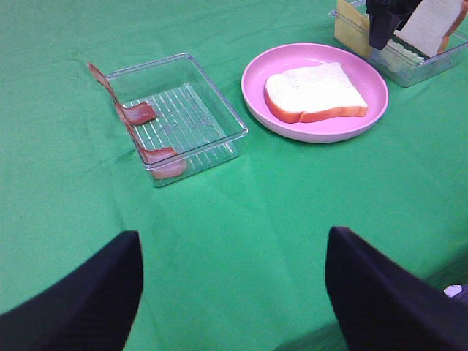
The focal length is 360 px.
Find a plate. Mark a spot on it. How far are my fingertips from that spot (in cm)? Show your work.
Where the fingertips would meet: pixel (232, 254), depth ≈ 12.1 cm
Plate: pixel (283, 58), depth ≈ 59.1 cm
Forward = object depth - fingertip depth = 59.1 - 12.1 = 47.0 cm
Right of the fingertips ≈ 8.3 cm
Down from the fingertips ≈ -19.7 cm
Total distance = sqrt(forward^2 + right^2 + down^2) = sqrt(47.0^2 + 8.3^2 + (-19.7)^2) = 51.6 cm
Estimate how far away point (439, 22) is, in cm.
58.8
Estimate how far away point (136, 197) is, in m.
0.432
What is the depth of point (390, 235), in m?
0.403
